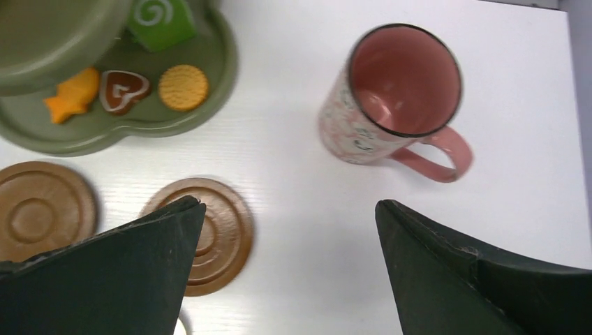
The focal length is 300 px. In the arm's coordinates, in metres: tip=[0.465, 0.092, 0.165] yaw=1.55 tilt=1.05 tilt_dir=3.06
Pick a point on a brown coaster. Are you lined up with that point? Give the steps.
Brown coaster: pixel (48, 206)
Where the gripper would land if it went straight down: (274, 211)
Error right in the image ≈ -0.210 m
Error up in the image ≈ 0.003 m
Image right, in the arm's axes = (cos(yaw), sin(yaw)) = (cos(1.55), sin(1.55)) = (0.021, 1.000)
Image up, in the arm's axes = (-sin(yaw), cos(yaw)) = (-1.000, 0.021)
Move = error right · image right + error up · image up = -0.210 · (0.021, 1.000) + 0.003 · (-1.000, 0.021) = (-0.007, -0.210) m
Target = tip + move = (0.465, 0.092) + (-0.007, -0.210) = (0.458, -0.118) m
Distance to move = √((-0.007)² + (-0.210)²) = 0.210 m
Lined up (within 0.02 m)? 0.210 ≥ 0.02, so no
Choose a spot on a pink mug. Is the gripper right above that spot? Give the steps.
Pink mug: pixel (393, 101)
Where the gripper would land if it went straight down: (274, 211)
Error right in the image ≈ 0.116 m
Error up in the image ≈ 0.110 m
Image right, in the arm's axes = (cos(yaw), sin(yaw)) = (cos(1.55), sin(1.55)) = (0.021, 1.000)
Image up, in the arm's axes = (-sin(yaw), cos(yaw)) = (-1.000, 0.021)
Move = error right · image right + error up · image up = 0.116 · (0.021, 1.000) + 0.110 · (-1.000, 0.021) = (-0.108, 0.118) m
Target = tip + move = (0.465, 0.092) + (-0.108, 0.118) = (0.357, 0.210) m
Distance to move = √((-0.108)² + 0.118²) = 0.160 m
Lined up (within 0.02 m)? 0.160 ≥ 0.02, so no
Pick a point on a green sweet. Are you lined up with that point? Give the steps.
Green sweet: pixel (161, 24)
Where the gripper would land if it went straight down: (274, 211)
Error right in the image ≈ -0.115 m
Error up in the image ≈ 0.177 m
Image right, in the arm's axes = (cos(yaw), sin(yaw)) = (cos(1.55), sin(1.55)) = (0.021, 1.000)
Image up, in the arm's axes = (-sin(yaw), cos(yaw)) = (-1.000, 0.021)
Move = error right · image right + error up · image up = -0.115 · (0.021, 1.000) + 0.177 · (-1.000, 0.021) = (-0.179, -0.111) m
Target = tip + move = (0.465, 0.092) + (-0.179, -0.111) = (0.286, -0.019) m
Distance to move = √((-0.179)² + (-0.111)²) = 0.211 m
Lined up (within 0.02 m)? 0.211 ≥ 0.02, so no
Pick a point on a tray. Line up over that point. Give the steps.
Tray: pixel (77, 137)
Where the gripper would land if it went straight down: (274, 211)
Error right in the image ≈ -0.192 m
Error up in the image ≈ 0.068 m
Image right, in the arm's axes = (cos(yaw), sin(yaw)) = (cos(1.55), sin(1.55)) = (0.021, 1.000)
Image up, in the arm's axes = (-sin(yaw), cos(yaw)) = (-1.000, 0.021)
Move = error right · image right + error up · image up = -0.192 · (0.021, 1.000) + 0.068 · (-1.000, 0.021) = (-0.072, -0.191) m
Target = tip + move = (0.465, 0.092) + (-0.072, -0.191) = (0.393, -0.099) m
Distance to move = √((-0.072)² + (-0.191)²) = 0.204 m
Lined up to begin with (within 0.02 m)? 0.204 ≥ 0.02, so no
